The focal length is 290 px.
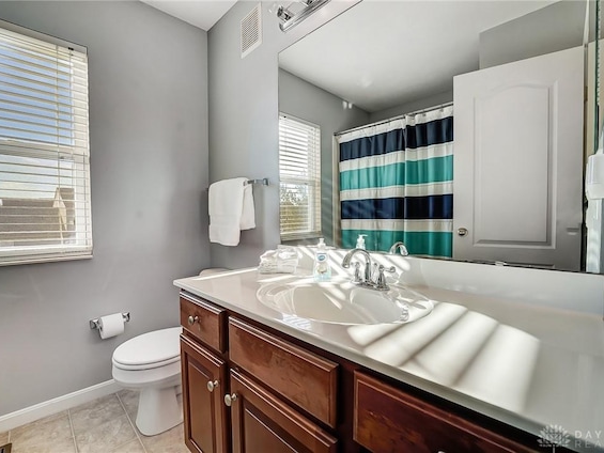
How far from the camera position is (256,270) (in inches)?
59.6

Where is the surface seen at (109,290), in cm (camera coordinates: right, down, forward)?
(-120, 40, 189)

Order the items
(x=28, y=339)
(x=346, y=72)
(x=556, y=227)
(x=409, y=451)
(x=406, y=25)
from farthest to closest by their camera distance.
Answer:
(x=28, y=339) → (x=346, y=72) → (x=406, y=25) → (x=556, y=227) → (x=409, y=451)

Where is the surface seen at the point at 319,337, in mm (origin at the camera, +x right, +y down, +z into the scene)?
(41, 254, 669)

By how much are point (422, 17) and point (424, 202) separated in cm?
70

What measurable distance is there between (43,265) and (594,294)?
7.87ft

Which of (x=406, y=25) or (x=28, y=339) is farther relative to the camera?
(x=28, y=339)

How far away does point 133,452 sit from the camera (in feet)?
4.70

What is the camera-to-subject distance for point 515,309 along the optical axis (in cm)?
80

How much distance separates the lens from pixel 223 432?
1.02 m

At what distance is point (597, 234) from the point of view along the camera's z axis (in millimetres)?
745

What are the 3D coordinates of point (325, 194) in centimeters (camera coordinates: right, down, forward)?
(12, -16, 144)

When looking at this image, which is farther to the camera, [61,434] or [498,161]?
[61,434]

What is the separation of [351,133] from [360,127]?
2.2 inches

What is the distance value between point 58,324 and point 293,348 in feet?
5.60

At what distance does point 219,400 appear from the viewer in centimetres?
104

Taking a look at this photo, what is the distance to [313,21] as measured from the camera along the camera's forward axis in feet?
4.76

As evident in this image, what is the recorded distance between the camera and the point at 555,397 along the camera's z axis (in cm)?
43

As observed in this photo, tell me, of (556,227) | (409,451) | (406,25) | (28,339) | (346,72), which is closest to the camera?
(409,451)

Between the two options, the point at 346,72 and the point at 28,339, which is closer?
the point at 346,72

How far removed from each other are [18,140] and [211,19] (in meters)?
1.43

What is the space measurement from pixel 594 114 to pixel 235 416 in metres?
1.34

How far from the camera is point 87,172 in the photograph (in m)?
1.79
